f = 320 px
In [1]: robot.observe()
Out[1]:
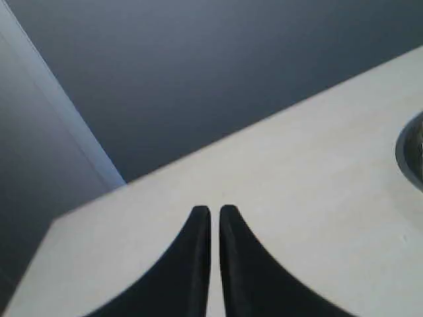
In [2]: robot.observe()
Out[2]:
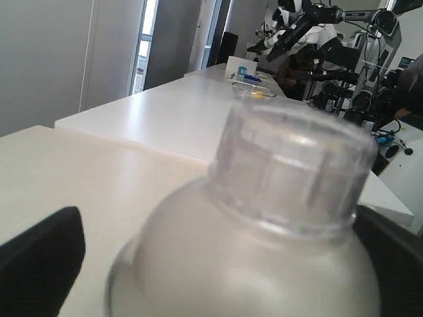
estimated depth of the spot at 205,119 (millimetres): 986
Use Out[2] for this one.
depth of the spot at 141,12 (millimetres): 2047
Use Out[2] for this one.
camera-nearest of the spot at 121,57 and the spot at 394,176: spot at 394,176
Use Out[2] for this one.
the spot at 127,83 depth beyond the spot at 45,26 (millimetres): 915
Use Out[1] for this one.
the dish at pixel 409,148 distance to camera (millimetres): 383
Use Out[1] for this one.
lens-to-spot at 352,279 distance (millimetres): 319
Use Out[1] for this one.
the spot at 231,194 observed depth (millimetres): 548
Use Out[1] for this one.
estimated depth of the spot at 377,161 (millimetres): 451
